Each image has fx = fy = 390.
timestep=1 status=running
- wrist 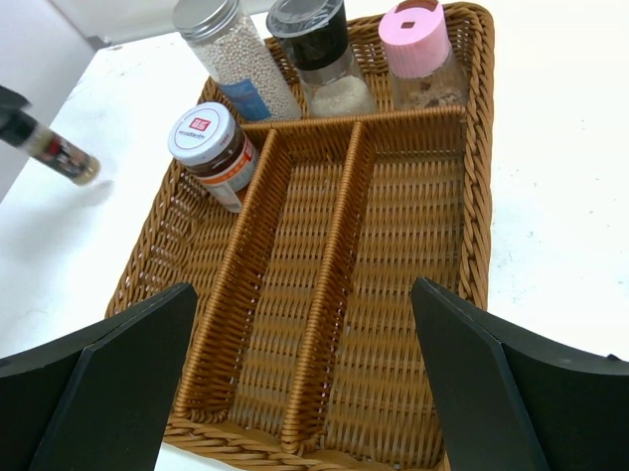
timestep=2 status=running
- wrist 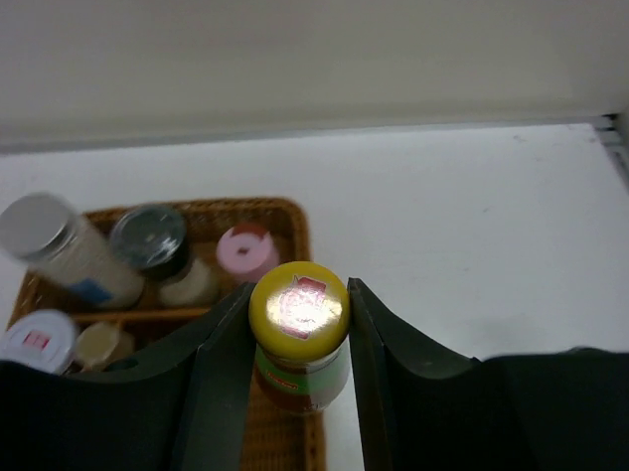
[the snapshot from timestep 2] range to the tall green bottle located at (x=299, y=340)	11.4 cm.
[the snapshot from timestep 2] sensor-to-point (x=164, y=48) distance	46.7 cm.
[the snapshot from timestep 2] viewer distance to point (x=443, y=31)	46.1 cm.
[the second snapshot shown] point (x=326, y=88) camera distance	52.9 cm.
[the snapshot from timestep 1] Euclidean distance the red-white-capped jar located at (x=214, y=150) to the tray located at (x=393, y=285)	18.1 cm.
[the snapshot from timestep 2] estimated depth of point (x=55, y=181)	53.8 cm.
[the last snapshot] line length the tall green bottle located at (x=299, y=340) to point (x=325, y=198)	39.9 cm.
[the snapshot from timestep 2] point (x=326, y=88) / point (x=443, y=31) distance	15.9 cm.
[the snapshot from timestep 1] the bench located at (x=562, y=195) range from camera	30.0 cm.
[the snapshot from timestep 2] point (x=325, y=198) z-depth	50.5 cm.
